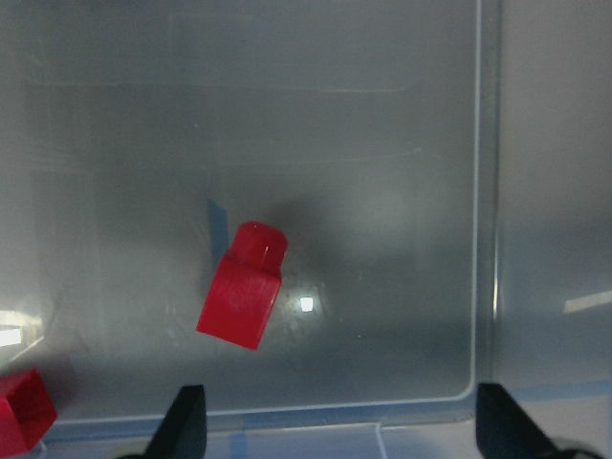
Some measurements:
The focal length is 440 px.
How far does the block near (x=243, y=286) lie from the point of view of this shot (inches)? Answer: Depth: 8.2 inches.
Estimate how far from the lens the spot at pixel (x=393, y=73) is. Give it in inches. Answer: Maybe 9.2 inches.
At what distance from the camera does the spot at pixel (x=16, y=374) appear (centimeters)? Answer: The depth is 23.8 centimeters.
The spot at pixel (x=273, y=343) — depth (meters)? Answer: Approximately 0.250 meters.
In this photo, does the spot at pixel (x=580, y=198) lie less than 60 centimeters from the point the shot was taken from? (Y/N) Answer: Y.
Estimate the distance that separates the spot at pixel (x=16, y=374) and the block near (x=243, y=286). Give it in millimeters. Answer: About 140 millimeters.
